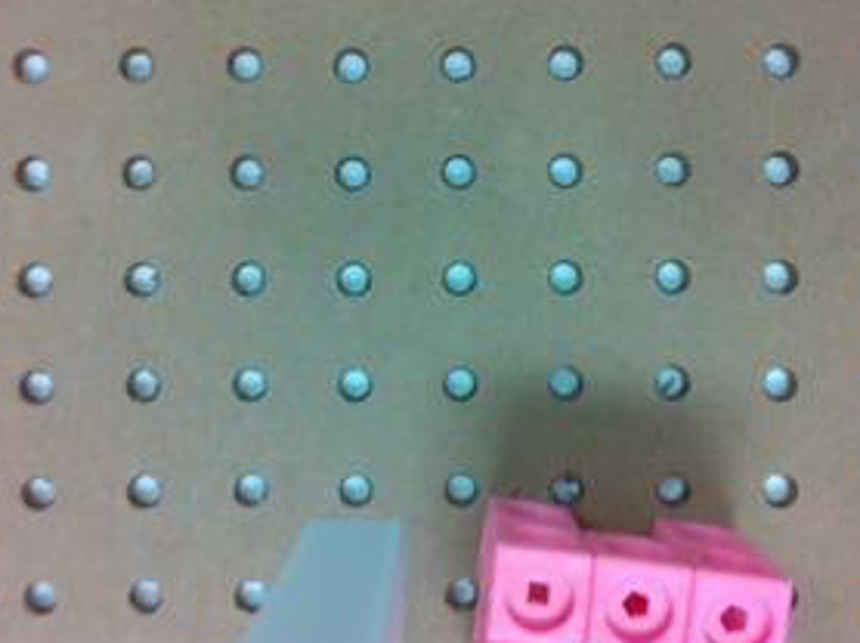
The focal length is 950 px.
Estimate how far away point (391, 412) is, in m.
0.227
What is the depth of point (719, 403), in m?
0.226
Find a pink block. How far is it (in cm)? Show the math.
Position in the image: (641, 576)
Opposite edges: (591, 597), (686, 608)
Size in the image = sqrt((686 - 591)**2 + (608 - 597)**2) = 96 px
Physical size ~ 1.9 cm
Distance from the camera = focal length * physical size / size in the image = 950 * 1.9 / 96 = 18.8 cm
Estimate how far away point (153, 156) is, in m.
0.226
